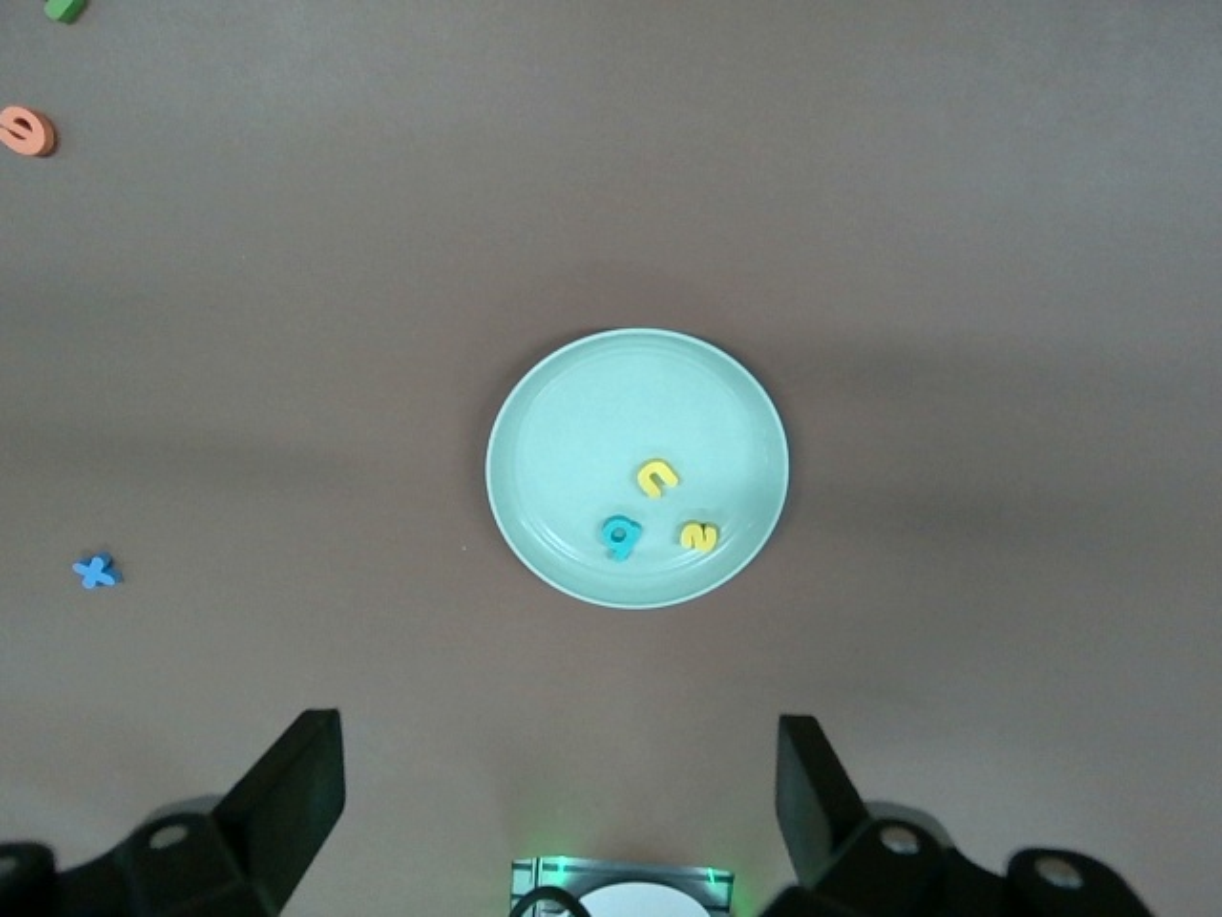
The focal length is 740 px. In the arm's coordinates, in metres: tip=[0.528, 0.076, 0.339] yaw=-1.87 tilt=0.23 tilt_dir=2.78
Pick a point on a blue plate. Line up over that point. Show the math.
Blue plate: at (617, 402)
Spot straight below the gripper: (599, 377)
Gap right in the image ≈ 0.013 m
Gap up in the image ≈ -0.017 m
Image right, in the arm's axes = (cos(yaw), sin(yaw)) = (cos(-1.87), sin(-1.87)) = (-0.295, -0.956)
Image up, in the arm's axes = (-sin(yaw), cos(yaw)) = (0.956, -0.295)
Move = gap right · image right + gap up · image up = 0.013 · (-0.295, -0.956) + (-0.017) · (0.956, -0.295) = (-0.020, -0.007) m
Goal = tip + move = (0.528, 0.076) + (-0.020, -0.007) = (0.508, 0.069) m
Distance to move = √((-0.020)² + (-0.007)²) = 0.021 m
Lined up already (within 0.02 m)? 0.021 ≥ 0.02, so no
